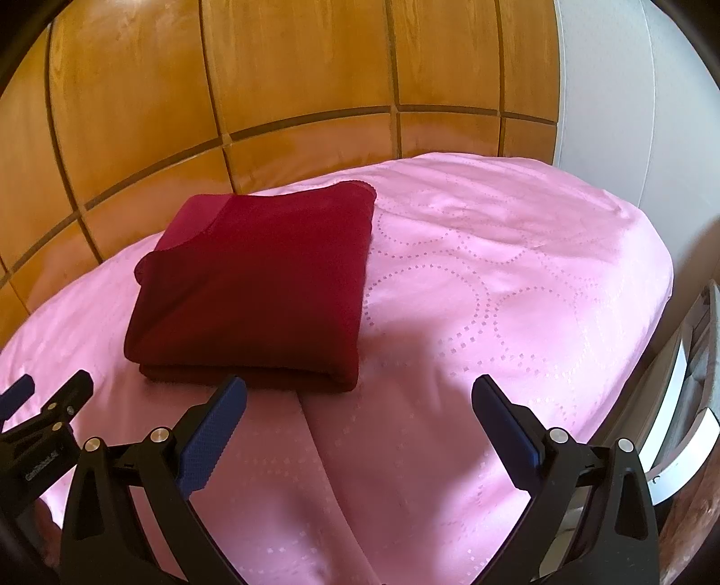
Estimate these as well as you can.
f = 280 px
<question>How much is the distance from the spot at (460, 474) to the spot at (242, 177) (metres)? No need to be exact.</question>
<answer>about 0.60 metres</answer>
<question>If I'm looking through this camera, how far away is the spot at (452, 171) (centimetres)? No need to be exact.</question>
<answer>about 51 centimetres</answer>
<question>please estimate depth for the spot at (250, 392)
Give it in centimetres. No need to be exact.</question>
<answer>about 18 centimetres</answer>
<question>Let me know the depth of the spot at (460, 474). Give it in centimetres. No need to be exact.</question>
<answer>about 13 centimetres</answer>
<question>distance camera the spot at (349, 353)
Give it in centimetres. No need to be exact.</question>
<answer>about 17 centimetres</answer>
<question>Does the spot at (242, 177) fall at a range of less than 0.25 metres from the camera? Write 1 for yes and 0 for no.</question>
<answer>0</answer>
